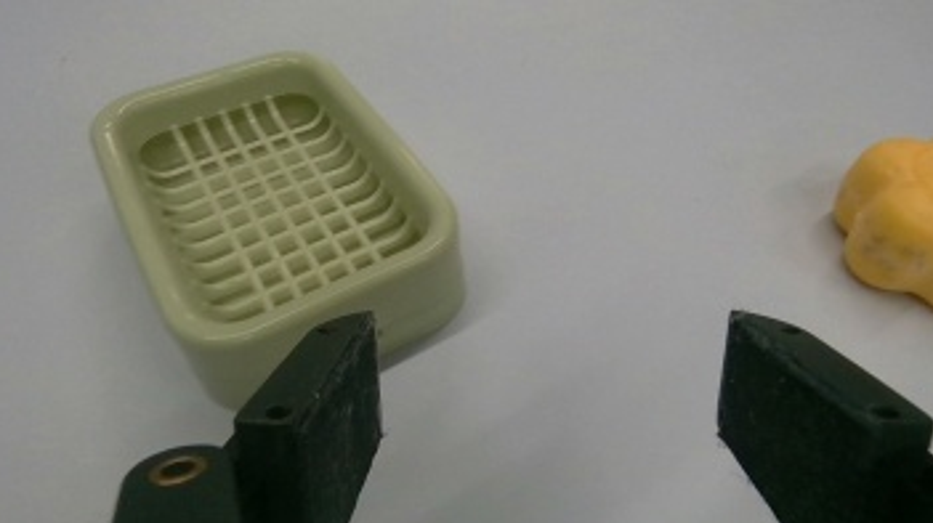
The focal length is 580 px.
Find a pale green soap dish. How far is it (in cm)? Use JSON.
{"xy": [288, 211], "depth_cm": 18.7}
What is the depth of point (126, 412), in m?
0.164
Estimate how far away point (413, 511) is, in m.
0.150
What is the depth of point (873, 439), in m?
0.067
